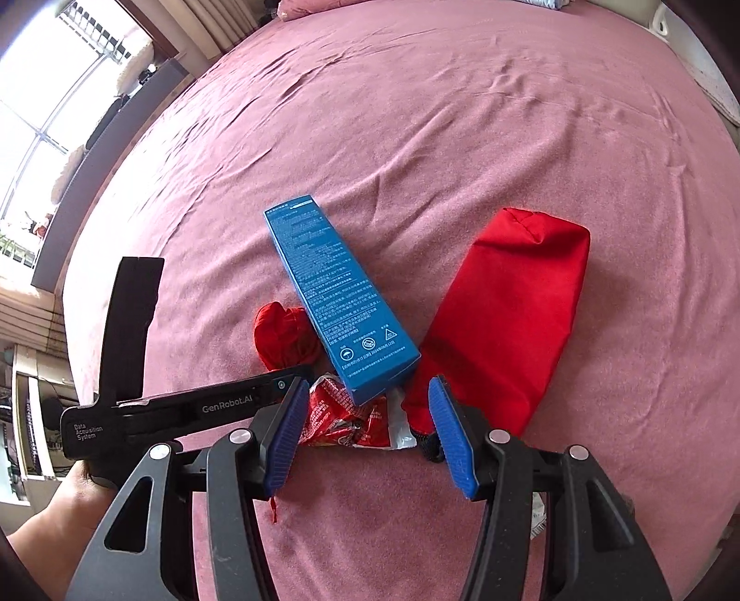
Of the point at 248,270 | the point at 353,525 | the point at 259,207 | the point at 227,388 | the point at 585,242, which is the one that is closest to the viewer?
the point at 227,388

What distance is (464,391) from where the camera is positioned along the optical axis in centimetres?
17.4

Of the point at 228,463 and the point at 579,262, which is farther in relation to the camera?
the point at 579,262

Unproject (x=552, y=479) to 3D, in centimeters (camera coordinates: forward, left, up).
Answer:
(6.1, -5.6, -5.1)

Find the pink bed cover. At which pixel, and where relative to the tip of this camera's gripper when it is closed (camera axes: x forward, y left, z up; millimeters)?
(416,115), offset (154, -58, 274)

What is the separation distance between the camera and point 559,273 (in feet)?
0.564

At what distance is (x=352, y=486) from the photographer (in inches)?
7.69

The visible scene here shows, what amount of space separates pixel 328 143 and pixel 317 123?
62mm

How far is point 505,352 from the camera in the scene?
0.182 meters

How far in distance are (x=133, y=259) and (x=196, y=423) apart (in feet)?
0.317

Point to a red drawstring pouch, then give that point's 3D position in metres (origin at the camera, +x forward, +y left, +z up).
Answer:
(503,318), at (0.191, -0.099, -0.006)

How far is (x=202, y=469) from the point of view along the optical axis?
65mm

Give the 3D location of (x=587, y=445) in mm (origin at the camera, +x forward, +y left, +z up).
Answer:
(149, -166, -102)

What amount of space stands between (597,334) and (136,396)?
304 mm

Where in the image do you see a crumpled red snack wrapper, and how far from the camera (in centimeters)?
[351, 421], 19.5 centimeters

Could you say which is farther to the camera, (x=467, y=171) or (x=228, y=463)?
(x=467, y=171)

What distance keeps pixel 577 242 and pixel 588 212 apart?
7.5 centimetres

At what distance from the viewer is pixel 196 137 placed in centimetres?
47.7

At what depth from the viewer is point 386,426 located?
0.194 meters

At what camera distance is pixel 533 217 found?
0.575ft

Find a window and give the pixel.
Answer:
(50,93)
